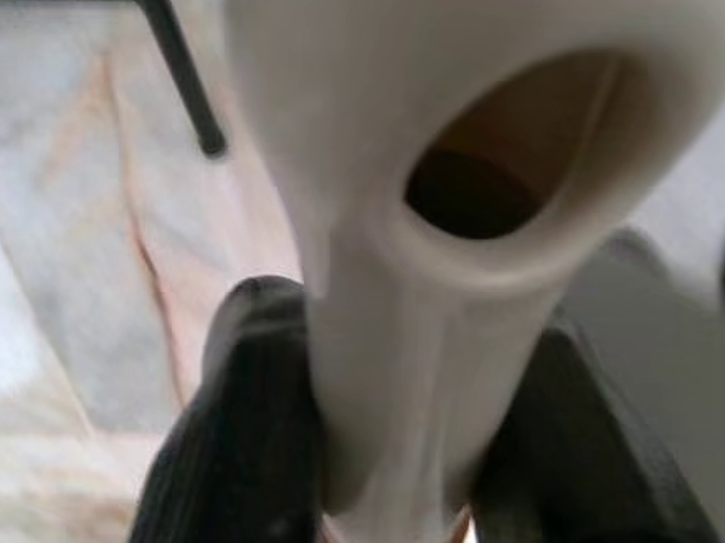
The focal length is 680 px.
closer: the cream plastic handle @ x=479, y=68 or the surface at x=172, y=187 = cream plastic handle @ x=479, y=68
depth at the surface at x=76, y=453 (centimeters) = 69.8
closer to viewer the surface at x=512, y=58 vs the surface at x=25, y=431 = surface at x=512, y=58
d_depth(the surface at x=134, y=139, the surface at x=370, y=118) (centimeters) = 58.1
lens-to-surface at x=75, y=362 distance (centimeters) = 68.5
